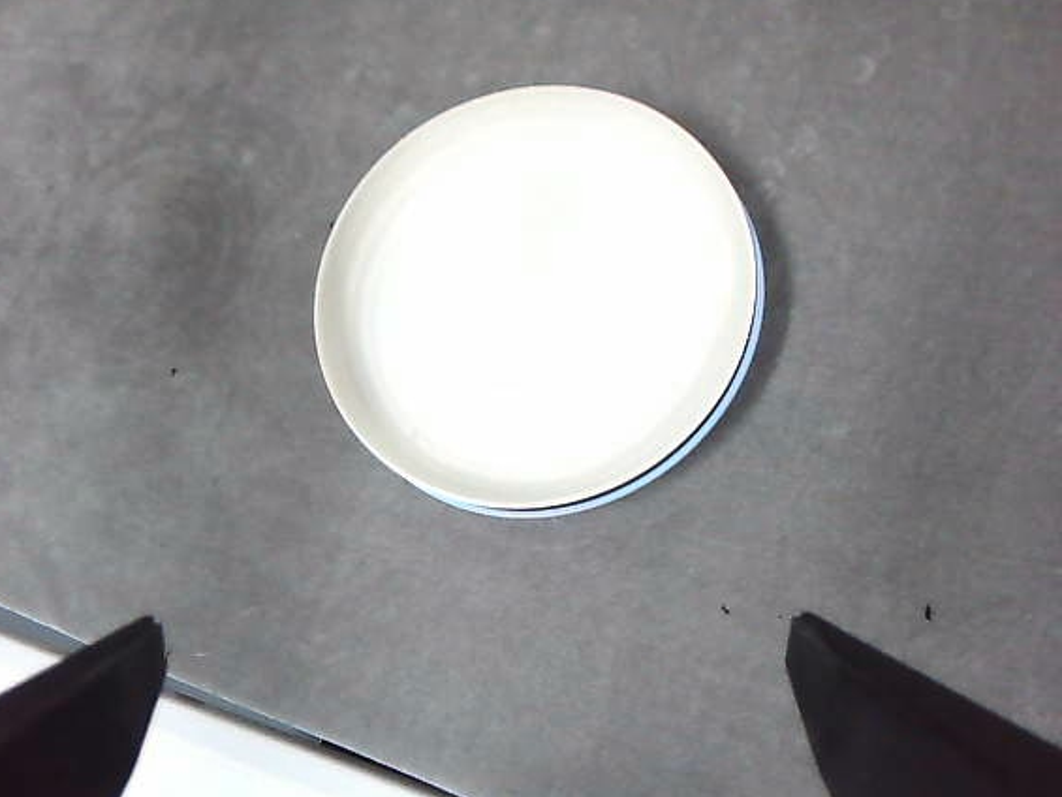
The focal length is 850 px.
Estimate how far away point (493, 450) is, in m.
0.396
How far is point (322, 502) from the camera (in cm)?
42.5
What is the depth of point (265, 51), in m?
0.515
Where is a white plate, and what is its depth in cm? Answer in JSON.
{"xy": [538, 292], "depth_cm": 41.3}
